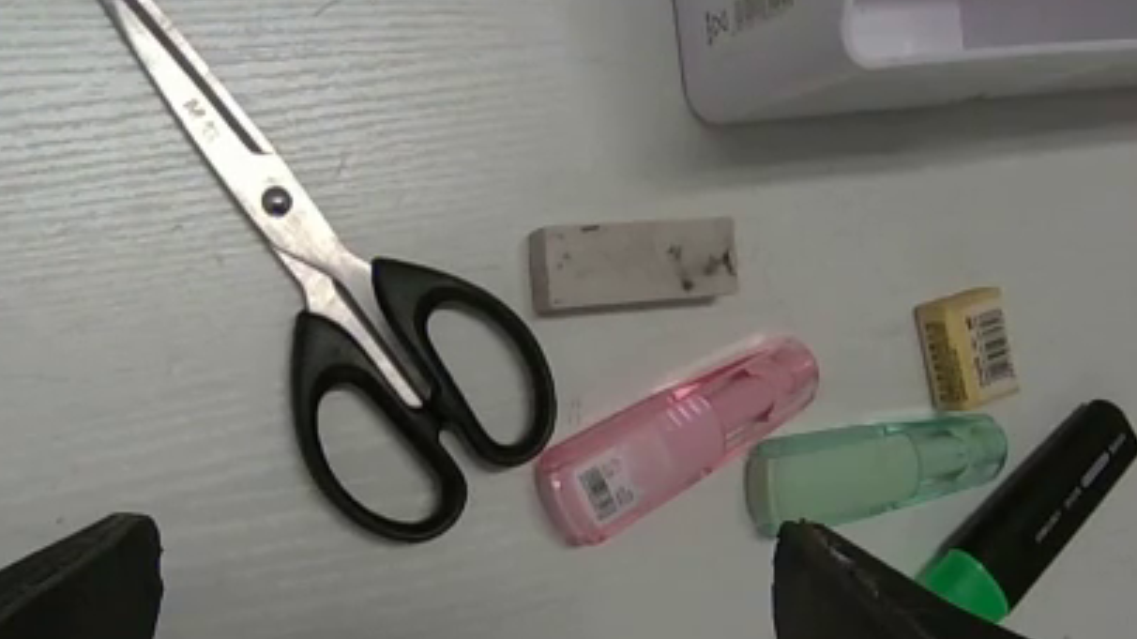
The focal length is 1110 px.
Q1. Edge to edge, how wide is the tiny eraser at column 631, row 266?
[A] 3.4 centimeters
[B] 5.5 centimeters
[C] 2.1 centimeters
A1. C

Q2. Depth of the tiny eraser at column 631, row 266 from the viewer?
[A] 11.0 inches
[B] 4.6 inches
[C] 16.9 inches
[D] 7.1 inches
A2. A

